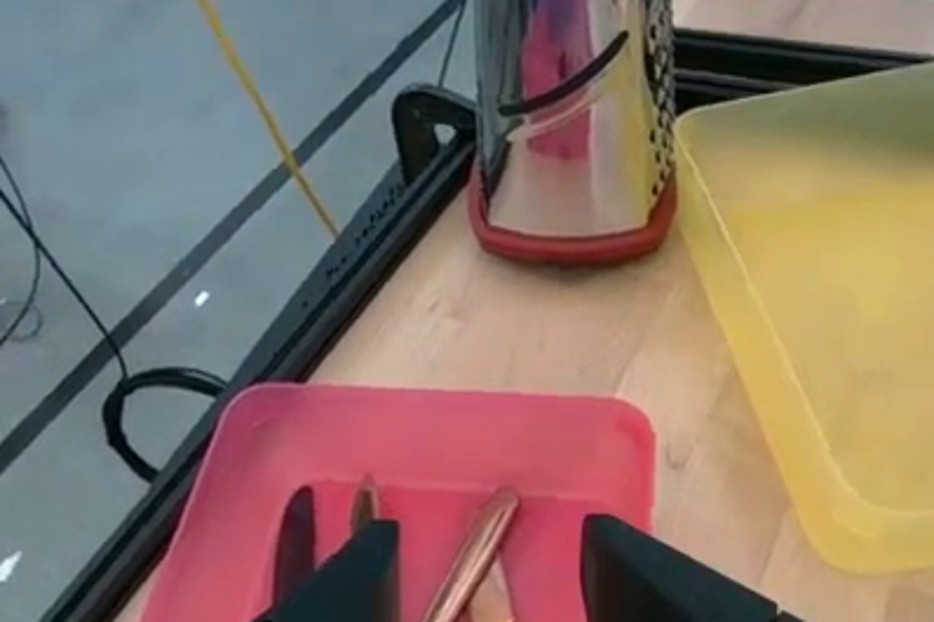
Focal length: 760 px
Give the up/down error between the gripper's forward axis and the yellow bin @ x=921, y=200, measured in the wrist camera view.
=> Up 2.2 cm.
what sideways move puts the gripper in line with the yellow bin @ x=921, y=200?
=> Right 27.6 cm.
Estimate how much forward motion is left before the fingertips come level with the pink rectangular plastic bin @ x=447, y=447.
=> 23.0 cm.
